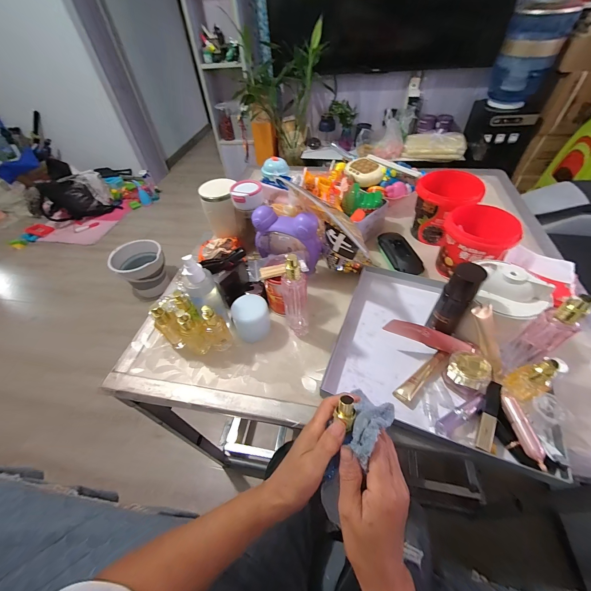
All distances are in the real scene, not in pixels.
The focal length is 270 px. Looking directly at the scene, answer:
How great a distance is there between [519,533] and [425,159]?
5.524 feet

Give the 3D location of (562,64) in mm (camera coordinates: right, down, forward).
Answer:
(1221, -1058, 1239)

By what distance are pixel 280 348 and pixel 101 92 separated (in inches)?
91.71

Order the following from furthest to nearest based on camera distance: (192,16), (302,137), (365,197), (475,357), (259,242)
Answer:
(302,137) → (192,16) → (365,197) → (259,242) → (475,357)

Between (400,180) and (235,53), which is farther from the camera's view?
(235,53)

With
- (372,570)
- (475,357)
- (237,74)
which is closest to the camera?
(372,570)

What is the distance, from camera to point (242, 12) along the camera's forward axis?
1.281 m

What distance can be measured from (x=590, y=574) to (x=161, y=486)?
119.9 centimetres

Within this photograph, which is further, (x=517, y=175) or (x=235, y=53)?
(x=517, y=175)

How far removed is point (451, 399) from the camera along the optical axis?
408mm

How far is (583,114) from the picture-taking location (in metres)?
1.319

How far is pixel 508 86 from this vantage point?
4.543 feet

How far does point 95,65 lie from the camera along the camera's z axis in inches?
63.91

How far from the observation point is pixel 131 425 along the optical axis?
3.299ft

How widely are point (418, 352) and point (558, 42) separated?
1708 millimetres

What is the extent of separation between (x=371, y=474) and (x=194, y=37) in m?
1.985

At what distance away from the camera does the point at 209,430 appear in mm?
896

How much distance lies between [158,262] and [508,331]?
142.5cm

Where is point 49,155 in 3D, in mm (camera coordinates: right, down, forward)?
(-1879, -1071, 2064)

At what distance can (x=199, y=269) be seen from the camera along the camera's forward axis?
41.4 cm

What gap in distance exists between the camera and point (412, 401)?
40.3 cm

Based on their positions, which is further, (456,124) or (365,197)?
(456,124)

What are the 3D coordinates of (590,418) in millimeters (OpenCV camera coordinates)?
(418, 175, 384)
